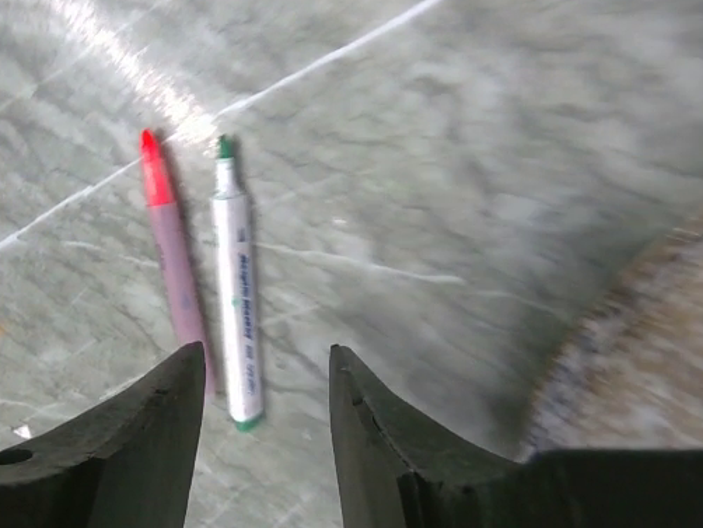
The arm's lateral step to align the jaws with the pink pen near (165, 219) is 3.7 cm to the left.
In camera coordinates, the white pen near (231, 209) has a depth of 19.3 cm.
To grasp the speckled stone-like plate near (632, 383), the jaws have to slide right.
Along where the gripper points, the separation between its tips and the speckled stone-like plate near (632, 383) is 0.8 cm.
